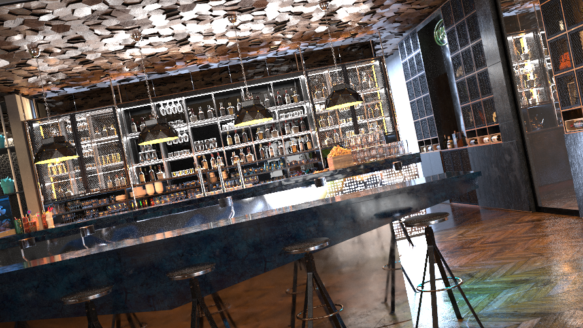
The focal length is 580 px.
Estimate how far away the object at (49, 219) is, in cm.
789.1
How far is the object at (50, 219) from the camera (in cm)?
777.2
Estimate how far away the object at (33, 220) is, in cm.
795.0
